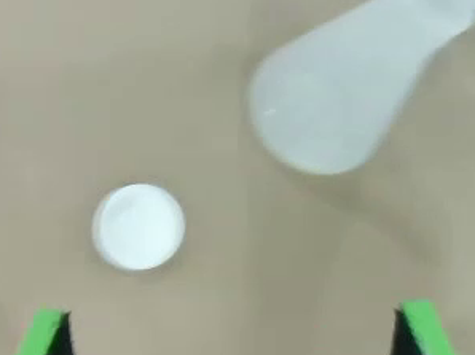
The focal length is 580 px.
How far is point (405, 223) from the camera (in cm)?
42.7
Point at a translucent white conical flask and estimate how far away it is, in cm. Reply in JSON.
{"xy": [341, 86], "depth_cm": 38.7}
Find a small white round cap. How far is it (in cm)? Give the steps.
Pixel: (139, 226)
Edge pixels: (93, 227), (184, 227)
Apparent size = 184 - 93 = 91 px
Actual size: about 5.8 cm
Distance = focal length * actual size / apparent size = 580 * 5.8 / 91 = 37.0 cm
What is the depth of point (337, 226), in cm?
40.7
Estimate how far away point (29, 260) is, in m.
0.332
